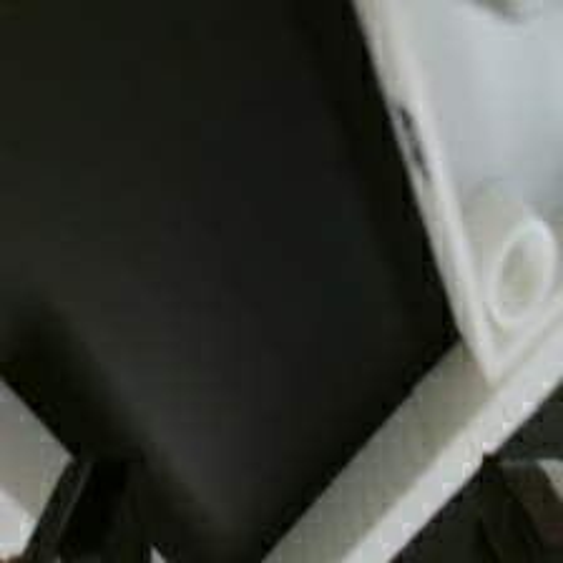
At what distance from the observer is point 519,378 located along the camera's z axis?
0.200 m

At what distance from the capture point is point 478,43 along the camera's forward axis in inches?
6.88

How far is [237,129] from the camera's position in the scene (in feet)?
0.555

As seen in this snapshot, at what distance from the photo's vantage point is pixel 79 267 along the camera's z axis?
0.574 ft

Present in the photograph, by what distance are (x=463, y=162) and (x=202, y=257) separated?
126mm

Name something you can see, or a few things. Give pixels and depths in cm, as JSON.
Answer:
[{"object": "white strip", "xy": [415, 453], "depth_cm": 21.5}]

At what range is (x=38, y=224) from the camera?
6.57 inches

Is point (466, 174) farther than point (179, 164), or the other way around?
point (466, 174)

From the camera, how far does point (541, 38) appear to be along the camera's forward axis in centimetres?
17.9

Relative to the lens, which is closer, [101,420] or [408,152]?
[408,152]

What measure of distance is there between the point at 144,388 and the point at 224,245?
6.0cm

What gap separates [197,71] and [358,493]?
154 mm

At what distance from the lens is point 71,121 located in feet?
0.517

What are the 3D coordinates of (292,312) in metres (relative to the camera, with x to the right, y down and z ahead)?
(0.004, 0.010, 0.201)

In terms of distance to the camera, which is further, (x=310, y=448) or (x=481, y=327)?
(x=310, y=448)

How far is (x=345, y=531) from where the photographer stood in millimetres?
222

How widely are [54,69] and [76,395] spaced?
0.291 feet

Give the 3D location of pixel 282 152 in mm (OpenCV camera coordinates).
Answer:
(-1, -31, 176)
